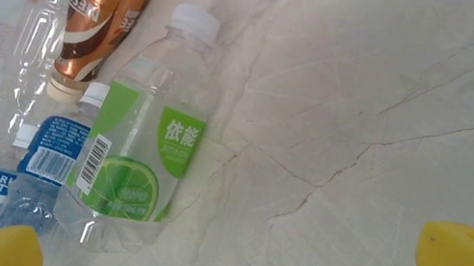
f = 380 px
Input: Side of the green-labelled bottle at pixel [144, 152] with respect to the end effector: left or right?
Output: left
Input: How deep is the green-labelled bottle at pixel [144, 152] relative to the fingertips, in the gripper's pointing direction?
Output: 11.7 cm
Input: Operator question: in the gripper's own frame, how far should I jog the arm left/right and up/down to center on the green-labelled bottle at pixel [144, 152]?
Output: 4.7 cm left, 5.2 cm down
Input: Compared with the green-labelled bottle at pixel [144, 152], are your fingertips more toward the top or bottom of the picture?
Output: bottom
